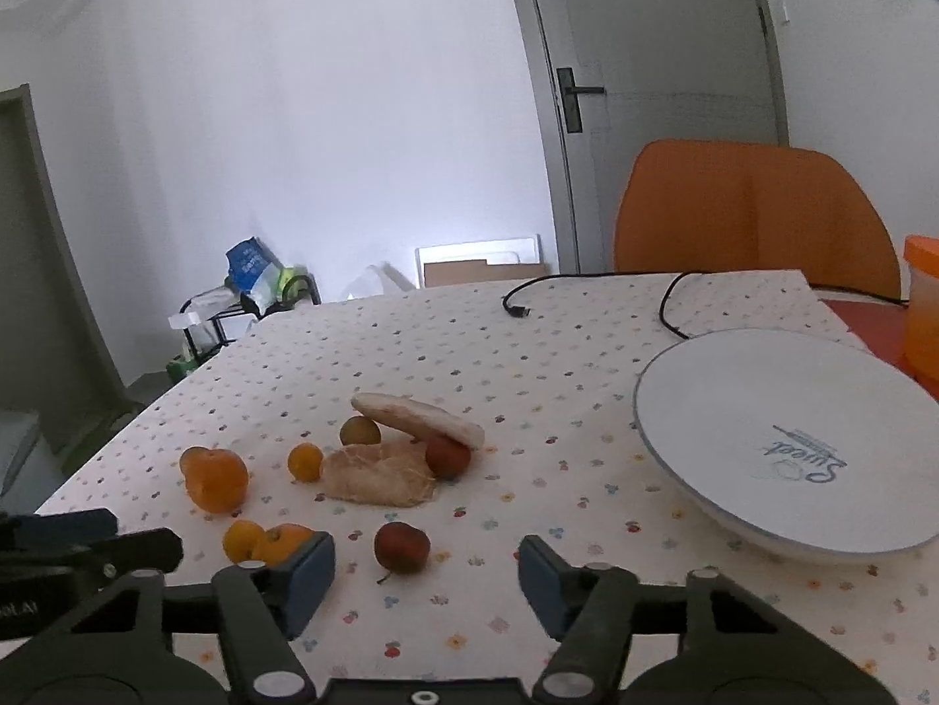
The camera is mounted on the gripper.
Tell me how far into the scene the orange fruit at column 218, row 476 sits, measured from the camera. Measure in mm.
283 millimetres

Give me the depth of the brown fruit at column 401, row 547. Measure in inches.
8.6 inches

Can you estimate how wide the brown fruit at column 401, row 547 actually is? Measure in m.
0.025 metres

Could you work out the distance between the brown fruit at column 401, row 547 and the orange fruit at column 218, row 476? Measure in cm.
13.5 centimetres

